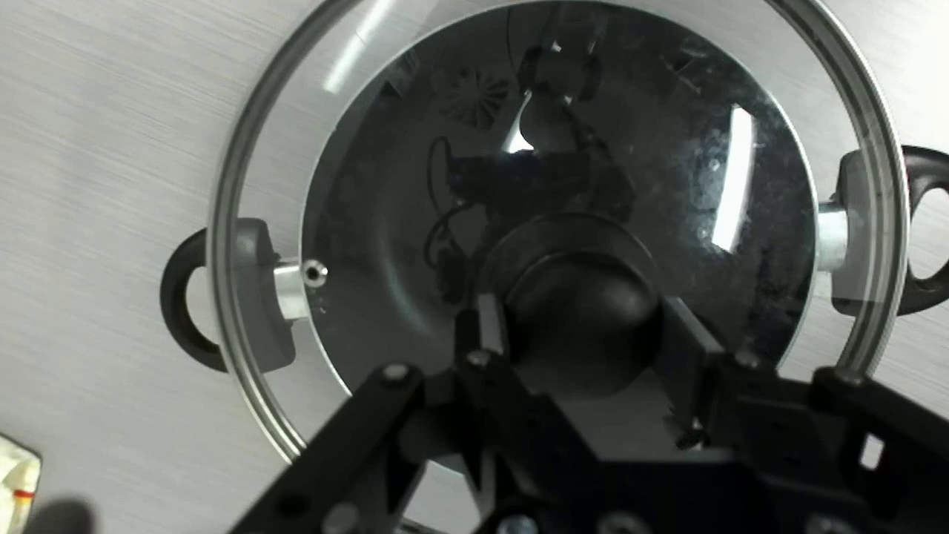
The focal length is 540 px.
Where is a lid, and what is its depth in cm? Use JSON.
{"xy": [660, 130], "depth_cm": 19.7}
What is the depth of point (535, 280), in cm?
15.5
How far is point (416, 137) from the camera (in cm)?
19.9
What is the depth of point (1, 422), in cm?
43.2
